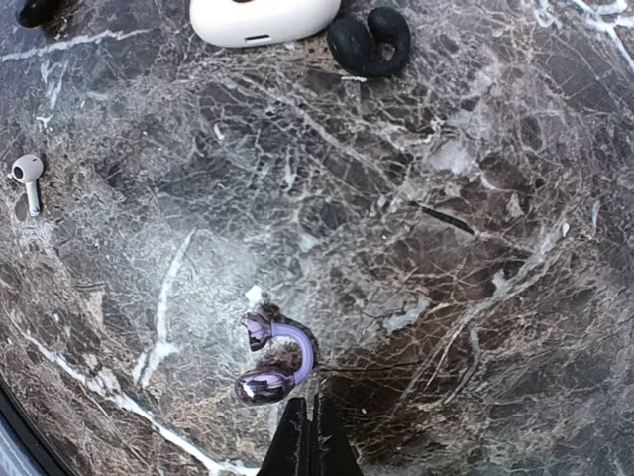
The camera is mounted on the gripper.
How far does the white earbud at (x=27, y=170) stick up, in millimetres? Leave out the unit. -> 16
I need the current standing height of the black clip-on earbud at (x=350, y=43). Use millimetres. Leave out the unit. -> 15
